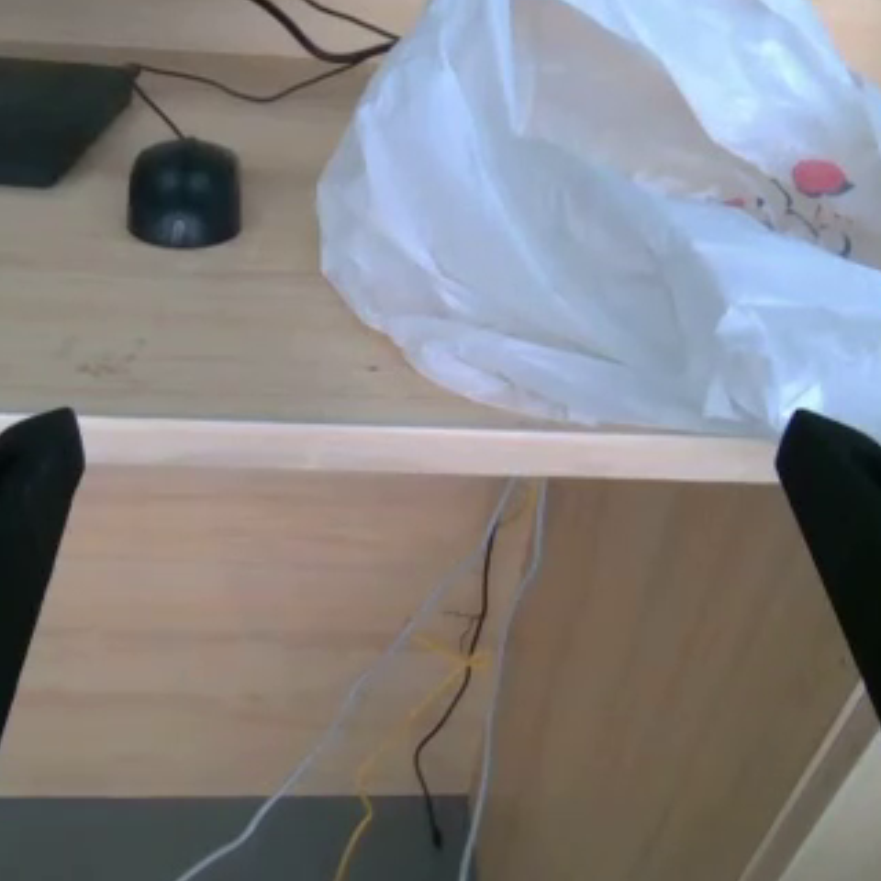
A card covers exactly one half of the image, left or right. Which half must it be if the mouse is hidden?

left

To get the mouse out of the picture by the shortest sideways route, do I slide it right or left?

left

